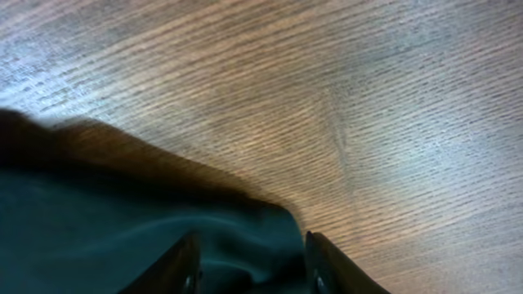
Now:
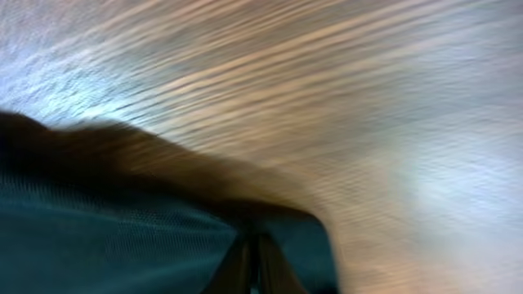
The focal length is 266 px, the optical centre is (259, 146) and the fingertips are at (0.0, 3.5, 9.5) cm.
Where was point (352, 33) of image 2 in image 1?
out of view
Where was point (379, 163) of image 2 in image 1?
[307, 113]
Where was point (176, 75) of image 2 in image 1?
[116, 39]
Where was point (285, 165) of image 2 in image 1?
[224, 120]
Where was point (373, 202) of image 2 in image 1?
[305, 150]
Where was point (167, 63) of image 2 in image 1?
[105, 26]
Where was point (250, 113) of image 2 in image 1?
[188, 73]
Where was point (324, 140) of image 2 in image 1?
[257, 94]
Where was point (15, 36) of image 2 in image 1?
out of view
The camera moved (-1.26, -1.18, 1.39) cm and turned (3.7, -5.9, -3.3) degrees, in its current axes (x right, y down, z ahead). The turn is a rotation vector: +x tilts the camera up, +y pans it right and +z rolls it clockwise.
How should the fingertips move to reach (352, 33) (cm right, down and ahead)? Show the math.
Same point in image 1: out of view, so can't triangulate
Estimated depth ≈ 8.7 cm
Right of the camera = (x - centre x) · depth / focal length = (352 - 259) · 8.7 / 266 = 3.0 cm
Down from the camera = (y - centre y) · depth / focal length = (33 - 146) · 8.7 / 266 = -3.7 cm
From the fingertips = (right, down, depth) - fingertips = (3.0, -3.7, 8.7) - (0.0, 3.5, 9.5) = (3.0, -7.2, -0.8) cm
Is that point where the fingertips would close? no
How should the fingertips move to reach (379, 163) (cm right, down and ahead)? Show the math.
Same point in image 1: (307, 113)
Lens distortion: small
With the camera's turn undone = (307, 113) rotated by (-3.7, 5.9, 3.3) degrees = (337, 133)
Shift in x = 337 - 379 = -42 px
Pixels from centre = 337 - 259 = 78 px
Depth = (focal length · move right - pixels from centre · move ahead) / shift = (266 · (-1.26) - 78 · 1.39) / (-42) = (-335.16 - 108.42) / (-42) = -443.58 / (-42) = 10.6 cm
Right of the camera = (x - centre x) · depth / focal length = (379 - 259) · 10.6 / 266 = 4.8 cm
Down from the camera = (y - centre y) · depth / focal length = (163 - 146) · 10.6 / 266 = 0.7 cm
From the fingertips = (right, down, depth) - fingertips = (4.8, 0.7, 10.6) - (0.0, 3.5, 9.5) = (4.8, -2.8, 1.1) cm
Is that point where the fingertips would close? no
